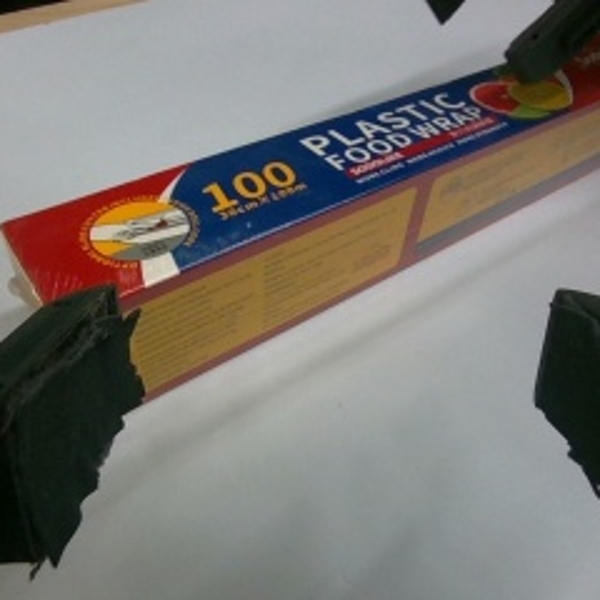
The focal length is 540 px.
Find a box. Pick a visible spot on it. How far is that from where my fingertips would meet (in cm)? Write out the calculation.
Where the fingertips would meet: at (328, 336), depth ≈ 11.4 cm
Box: at (316, 213), depth ≈ 18.3 cm
Forward = object depth - fingertip depth = 18.3 - 11.4 = 6.9 cm
Right of the fingertips ≈ 0.2 cm
Down from the fingertips ≈ -3.7 cm
Total distance = √(forward² + right² + down²) = √(6.9² + 0.2² + (-3.7)²) = 7.8 cm
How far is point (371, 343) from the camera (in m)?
0.21
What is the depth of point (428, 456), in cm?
18.1
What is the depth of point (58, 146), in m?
0.30
